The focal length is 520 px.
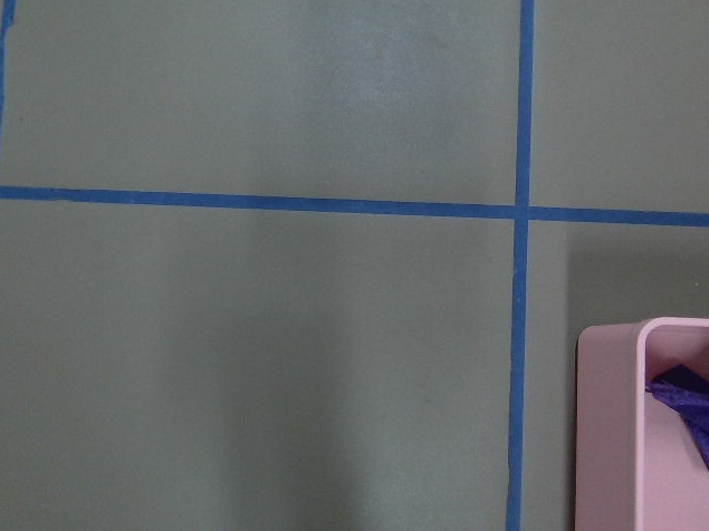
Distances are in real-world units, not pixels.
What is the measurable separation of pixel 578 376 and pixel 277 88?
0.301 m

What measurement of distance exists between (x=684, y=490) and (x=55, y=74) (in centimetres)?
55.0

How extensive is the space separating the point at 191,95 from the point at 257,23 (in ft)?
0.241

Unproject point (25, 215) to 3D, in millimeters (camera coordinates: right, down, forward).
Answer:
(-247, -37, 386)

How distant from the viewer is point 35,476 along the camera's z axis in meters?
0.374

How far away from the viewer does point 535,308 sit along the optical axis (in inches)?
14.58

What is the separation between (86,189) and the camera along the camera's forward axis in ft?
1.266

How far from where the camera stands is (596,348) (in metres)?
0.328

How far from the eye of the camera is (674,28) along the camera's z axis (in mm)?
379

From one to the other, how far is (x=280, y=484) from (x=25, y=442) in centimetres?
19.0

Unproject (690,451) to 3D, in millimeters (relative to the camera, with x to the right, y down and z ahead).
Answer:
(234, 130, 359)

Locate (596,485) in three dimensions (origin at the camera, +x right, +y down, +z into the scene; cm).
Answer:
(15.0, 13.7, 32.0)

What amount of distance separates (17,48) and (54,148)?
86 millimetres

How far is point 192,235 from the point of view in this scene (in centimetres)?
38.1

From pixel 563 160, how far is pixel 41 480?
0.445 metres

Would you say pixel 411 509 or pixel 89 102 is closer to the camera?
pixel 411 509

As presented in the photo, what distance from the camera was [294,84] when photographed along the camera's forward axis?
0.385m

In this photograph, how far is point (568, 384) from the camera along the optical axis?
367mm

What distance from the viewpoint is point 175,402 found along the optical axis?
1.226 feet
